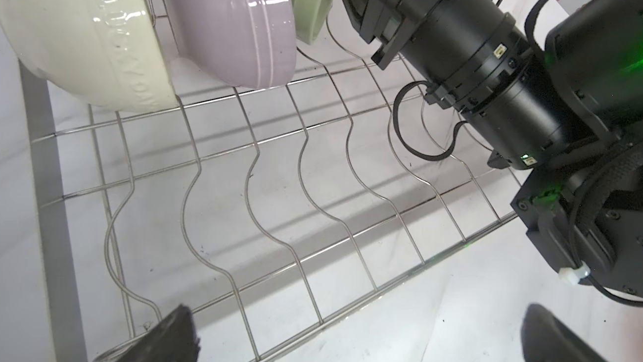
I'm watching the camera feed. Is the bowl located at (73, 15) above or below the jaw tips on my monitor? above
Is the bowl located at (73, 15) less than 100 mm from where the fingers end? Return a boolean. false
